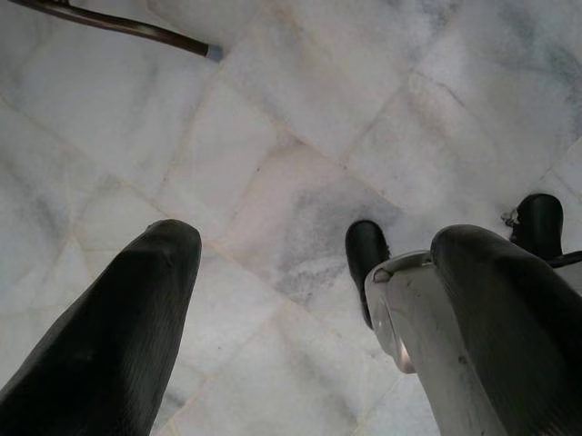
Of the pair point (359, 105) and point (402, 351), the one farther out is point (359, 105).
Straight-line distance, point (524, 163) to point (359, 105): 29cm.
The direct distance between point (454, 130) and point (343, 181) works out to 20cm.
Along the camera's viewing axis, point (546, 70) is 58cm out.
